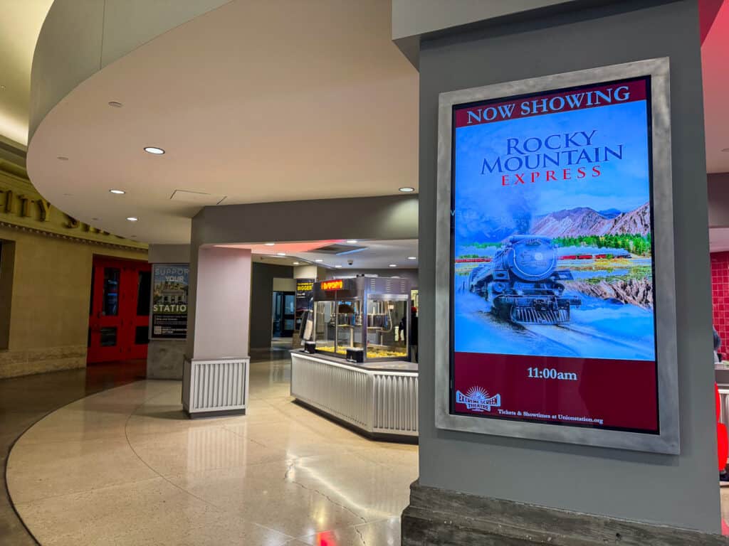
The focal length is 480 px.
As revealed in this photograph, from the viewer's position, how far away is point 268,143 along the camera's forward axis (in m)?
3.78

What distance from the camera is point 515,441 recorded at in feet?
4.42

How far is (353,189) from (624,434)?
14.0ft

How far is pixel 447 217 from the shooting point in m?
1.46

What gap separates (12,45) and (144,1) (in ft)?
16.7

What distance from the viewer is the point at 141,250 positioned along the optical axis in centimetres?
1288

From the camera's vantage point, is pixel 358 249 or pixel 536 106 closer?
pixel 536 106

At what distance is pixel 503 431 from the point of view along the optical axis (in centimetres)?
135

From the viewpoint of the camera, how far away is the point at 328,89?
2811 millimetres

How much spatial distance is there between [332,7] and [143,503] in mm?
3731

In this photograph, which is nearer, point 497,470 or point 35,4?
point 497,470

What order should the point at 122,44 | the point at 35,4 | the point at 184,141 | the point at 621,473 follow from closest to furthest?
the point at 621,473 → the point at 122,44 → the point at 184,141 → the point at 35,4

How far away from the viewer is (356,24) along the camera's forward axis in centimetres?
216

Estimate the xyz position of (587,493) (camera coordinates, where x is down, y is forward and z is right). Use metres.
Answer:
(0.58, 1.25, 0.59)

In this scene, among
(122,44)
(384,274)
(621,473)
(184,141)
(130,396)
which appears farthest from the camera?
(384,274)

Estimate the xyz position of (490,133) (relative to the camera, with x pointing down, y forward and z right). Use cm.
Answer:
(-42, 145, 38)

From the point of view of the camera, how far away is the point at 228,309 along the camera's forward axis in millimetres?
7031

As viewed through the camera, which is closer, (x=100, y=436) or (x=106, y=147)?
(x=106, y=147)

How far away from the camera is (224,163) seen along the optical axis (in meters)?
4.34

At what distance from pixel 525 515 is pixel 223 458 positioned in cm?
424

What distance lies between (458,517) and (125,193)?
5.42m

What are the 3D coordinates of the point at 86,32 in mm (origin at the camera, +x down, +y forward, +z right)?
(-1443, 2857, -1664)

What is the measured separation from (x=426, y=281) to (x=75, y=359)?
1204 cm
